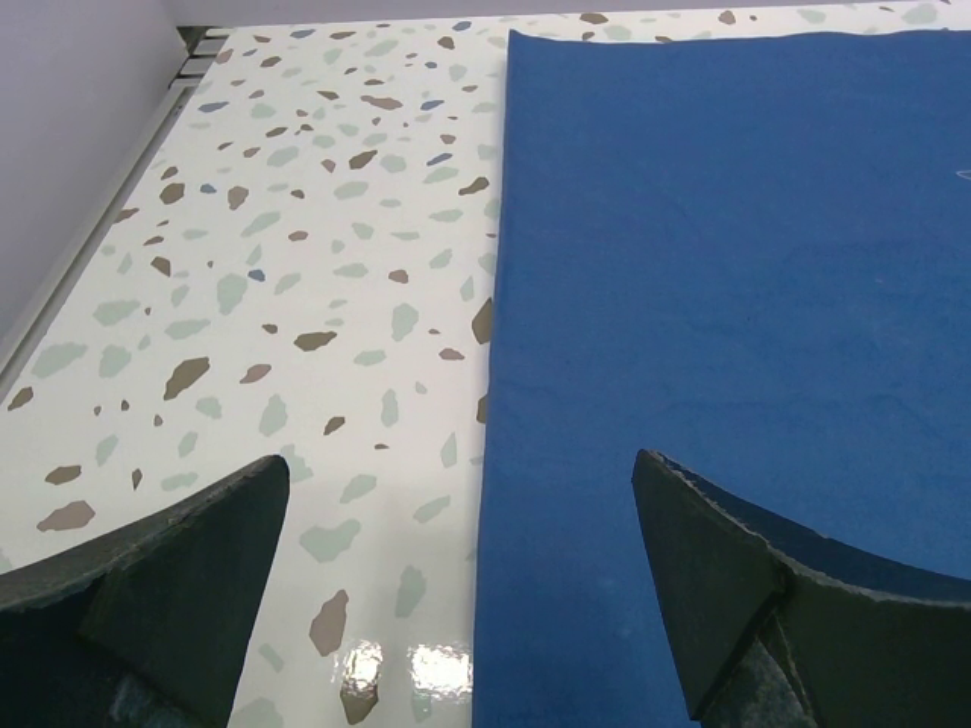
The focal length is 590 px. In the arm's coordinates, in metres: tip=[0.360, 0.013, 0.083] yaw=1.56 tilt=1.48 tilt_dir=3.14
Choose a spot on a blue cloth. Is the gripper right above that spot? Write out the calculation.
Blue cloth: pixel (733, 284)
Going straight down, the gripper lands at: (487, 560)
Error right in the image ~ 0.112 m
Error up in the image ~ 0.121 m
Image right, in the arm's axes = (cos(yaw), sin(yaw)) = (cos(1.56), sin(1.56)) = (0.011, 1.000)
Image up, in the arm's axes = (-sin(yaw), cos(yaw)) = (-1.000, 0.011)
Move = error right * image right + error up * image up = 0.112 * (0.011, 1.000) + 0.121 * (-1.000, 0.011) = (-0.120, 0.113) m
Goal = tip + move = (0.360, 0.013) + (-0.120, 0.113) = (0.240, 0.126) m
Distance to move = sqrt((-0.120)**2 + 0.113**2) = 0.165 m
Lined up (within 0.02 m)? 0.165 >= 0.02, so no
